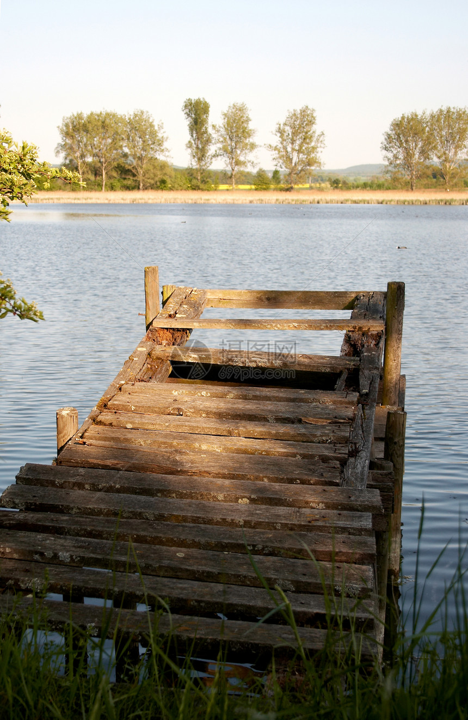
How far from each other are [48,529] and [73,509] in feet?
0.74

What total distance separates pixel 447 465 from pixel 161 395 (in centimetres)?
370

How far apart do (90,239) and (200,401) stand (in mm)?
32845

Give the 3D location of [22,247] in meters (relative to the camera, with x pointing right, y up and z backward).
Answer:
(-10.51, 5.57, -31.86)

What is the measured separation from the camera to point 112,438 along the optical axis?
5.50 metres

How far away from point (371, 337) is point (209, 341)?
6.90 m

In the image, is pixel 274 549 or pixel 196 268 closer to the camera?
pixel 274 549

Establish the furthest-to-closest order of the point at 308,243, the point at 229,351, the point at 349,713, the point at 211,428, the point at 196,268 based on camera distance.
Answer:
the point at 308,243 → the point at 196,268 → the point at 229,351 → the point at 211,428 → the point at 349,713

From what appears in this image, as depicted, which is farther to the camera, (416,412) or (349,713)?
(416,412)

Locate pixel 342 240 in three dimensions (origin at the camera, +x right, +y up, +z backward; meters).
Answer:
(6.24, 6.83, -36.91)

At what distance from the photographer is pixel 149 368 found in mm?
6871

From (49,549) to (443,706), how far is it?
2.70 m

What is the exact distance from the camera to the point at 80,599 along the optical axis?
4375 mm

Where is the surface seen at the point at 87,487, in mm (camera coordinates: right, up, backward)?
(-1102, -959, -4828)

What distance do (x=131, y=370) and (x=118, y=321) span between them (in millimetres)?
9444

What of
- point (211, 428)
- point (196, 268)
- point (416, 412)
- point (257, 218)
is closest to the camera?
point (211, 428)

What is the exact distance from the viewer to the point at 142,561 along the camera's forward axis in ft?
13.0

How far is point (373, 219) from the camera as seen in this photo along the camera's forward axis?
185 feet

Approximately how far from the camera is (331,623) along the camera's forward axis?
3.25 m

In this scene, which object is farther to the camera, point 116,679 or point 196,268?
point 196,268

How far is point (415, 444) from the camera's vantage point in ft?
27.6

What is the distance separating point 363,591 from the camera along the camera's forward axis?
12.0 ft

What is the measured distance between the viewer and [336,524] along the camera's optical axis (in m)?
4.19
